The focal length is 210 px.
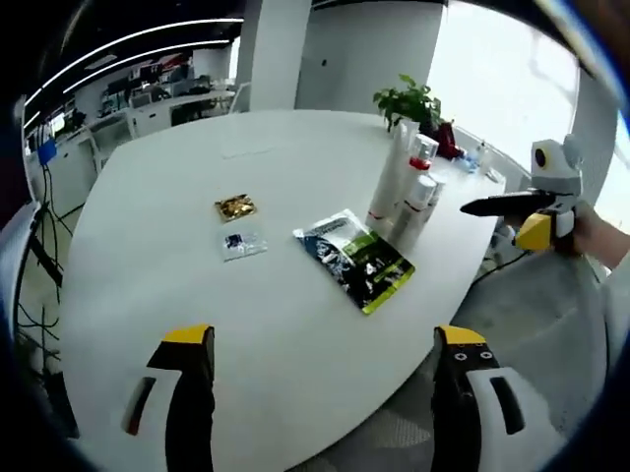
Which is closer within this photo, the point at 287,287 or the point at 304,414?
the point at 304,414

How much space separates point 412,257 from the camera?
31.5cm

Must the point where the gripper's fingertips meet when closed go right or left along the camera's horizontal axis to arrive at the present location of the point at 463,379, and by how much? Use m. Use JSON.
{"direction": "right", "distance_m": 0.051}

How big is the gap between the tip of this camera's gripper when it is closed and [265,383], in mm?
110

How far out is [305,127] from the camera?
781 millimetres

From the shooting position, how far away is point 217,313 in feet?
0.665

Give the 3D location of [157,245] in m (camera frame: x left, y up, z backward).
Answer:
(0.251, -0.014, -0.249)

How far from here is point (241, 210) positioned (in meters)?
0.333

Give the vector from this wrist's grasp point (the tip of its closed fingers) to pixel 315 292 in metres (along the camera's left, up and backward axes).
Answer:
(0.003, -0.018, -0.121)

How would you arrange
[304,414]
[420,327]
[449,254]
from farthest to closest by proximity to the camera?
1. [449,254]
2. [420,327]
3. [304,414]

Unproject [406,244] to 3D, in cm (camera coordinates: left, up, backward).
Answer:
(-13.7, -1.3, -31.3)

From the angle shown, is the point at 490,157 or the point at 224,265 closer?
the point at 224,265

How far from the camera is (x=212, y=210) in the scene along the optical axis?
324mm

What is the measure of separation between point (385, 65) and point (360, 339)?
302.1cm

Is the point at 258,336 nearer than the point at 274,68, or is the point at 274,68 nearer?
the point at 258,336

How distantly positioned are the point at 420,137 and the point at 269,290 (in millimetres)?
310

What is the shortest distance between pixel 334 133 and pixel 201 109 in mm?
2735

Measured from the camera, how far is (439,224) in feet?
1.318

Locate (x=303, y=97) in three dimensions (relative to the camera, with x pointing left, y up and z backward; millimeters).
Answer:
(287, 2415, -3064)

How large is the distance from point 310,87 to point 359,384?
12.459ft

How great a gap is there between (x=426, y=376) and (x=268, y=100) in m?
3.059

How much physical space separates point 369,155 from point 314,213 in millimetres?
388

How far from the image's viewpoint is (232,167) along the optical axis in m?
0.443

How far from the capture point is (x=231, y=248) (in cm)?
27.4

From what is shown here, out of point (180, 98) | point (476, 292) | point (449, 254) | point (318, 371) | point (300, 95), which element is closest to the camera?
point (318, 371)

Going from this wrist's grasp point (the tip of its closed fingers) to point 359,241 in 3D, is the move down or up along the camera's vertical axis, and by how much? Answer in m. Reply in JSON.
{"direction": "up", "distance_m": 0.042}

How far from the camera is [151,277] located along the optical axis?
210 mm
